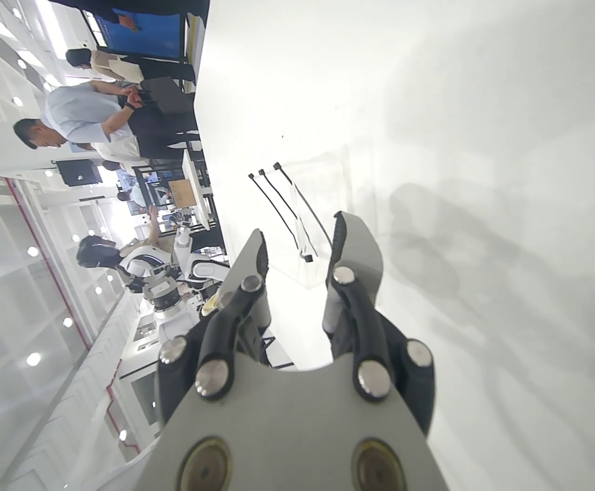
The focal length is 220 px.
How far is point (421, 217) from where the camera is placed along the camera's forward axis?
0.386ft

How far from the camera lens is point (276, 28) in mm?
176

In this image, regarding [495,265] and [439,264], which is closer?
[495,265]

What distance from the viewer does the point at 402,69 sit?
10.5 cm

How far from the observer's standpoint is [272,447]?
0.148 ft

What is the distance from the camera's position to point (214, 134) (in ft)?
1.482

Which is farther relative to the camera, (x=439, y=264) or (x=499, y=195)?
(x=439, y=264)

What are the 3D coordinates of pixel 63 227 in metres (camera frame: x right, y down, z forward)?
(-4.300, -0.146, 3.671)

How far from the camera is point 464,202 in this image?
3.89 inches

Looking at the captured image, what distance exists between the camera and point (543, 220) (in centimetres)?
7.9

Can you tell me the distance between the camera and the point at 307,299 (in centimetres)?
26.7

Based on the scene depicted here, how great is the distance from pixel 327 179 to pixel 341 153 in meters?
0.026

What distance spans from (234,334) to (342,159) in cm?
13.5

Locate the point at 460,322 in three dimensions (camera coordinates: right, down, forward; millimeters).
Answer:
(86, 47, 114)

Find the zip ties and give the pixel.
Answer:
(274, 205)

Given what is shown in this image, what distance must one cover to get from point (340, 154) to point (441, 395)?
175 millimetres

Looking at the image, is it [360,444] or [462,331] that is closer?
[360,444]

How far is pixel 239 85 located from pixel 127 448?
5863 millimetres
